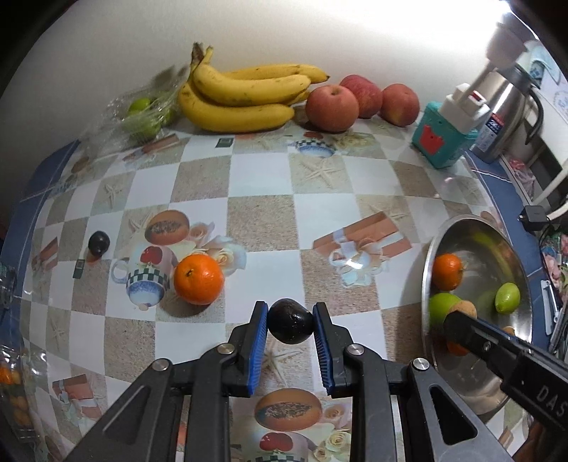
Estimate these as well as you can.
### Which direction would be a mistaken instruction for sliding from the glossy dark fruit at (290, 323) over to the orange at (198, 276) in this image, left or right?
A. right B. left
A. right

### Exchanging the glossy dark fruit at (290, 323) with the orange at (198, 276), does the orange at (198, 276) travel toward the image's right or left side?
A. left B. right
B. right

